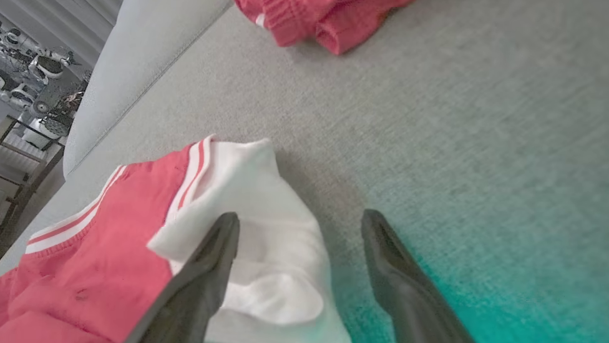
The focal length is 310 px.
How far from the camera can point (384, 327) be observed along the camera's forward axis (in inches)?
3.38

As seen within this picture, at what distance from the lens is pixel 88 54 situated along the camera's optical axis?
3.276 meters

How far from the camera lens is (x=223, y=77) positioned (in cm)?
22.2

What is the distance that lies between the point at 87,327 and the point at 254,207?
0.099 m

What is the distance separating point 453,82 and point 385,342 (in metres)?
0.093

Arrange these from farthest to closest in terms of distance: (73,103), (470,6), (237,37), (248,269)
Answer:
(73,103), (237,37), (470,6), (248,269)

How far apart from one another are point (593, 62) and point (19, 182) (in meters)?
3.520

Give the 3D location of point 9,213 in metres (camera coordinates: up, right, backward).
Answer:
(-0.344, -2.446, -2.381)

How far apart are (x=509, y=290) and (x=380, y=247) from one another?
34mm

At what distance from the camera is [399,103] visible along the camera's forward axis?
124mm

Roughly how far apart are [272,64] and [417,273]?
0.152 m

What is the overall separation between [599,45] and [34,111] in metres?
3.859

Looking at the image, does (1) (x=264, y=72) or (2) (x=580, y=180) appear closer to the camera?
(2) (x=580, y=180)

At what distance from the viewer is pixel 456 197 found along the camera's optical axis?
0.315 feet

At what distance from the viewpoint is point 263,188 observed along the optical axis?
0.122 meters

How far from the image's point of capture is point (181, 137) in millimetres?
211

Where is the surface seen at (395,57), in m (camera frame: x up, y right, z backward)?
(0.049, 0.039, -0.138)

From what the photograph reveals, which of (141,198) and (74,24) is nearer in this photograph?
(141,198)

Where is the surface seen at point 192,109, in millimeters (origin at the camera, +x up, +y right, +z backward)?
(45, -82, -225)

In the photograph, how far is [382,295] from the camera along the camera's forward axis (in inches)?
3.27

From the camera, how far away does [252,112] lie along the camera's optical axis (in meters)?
0.176

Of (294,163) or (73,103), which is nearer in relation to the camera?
(294,163)

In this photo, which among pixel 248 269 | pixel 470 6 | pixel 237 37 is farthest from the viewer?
pixel 237 37
